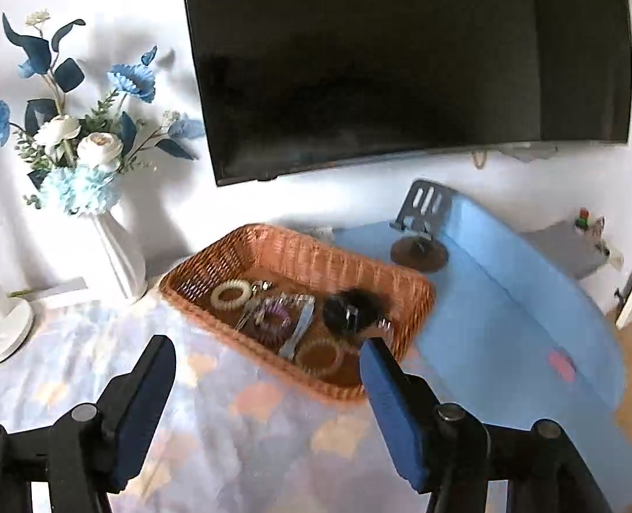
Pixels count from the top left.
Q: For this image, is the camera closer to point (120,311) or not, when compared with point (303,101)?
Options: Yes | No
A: No
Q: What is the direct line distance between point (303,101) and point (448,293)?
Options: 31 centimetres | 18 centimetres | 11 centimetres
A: 31 centimetres
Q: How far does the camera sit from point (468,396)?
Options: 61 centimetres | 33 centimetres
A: 33 centimetres
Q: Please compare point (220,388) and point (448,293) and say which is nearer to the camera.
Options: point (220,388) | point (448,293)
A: point (220,388)
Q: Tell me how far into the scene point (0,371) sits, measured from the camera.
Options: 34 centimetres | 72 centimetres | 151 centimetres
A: 34 centimetres
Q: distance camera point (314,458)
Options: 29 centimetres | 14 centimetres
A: 29 centimetres
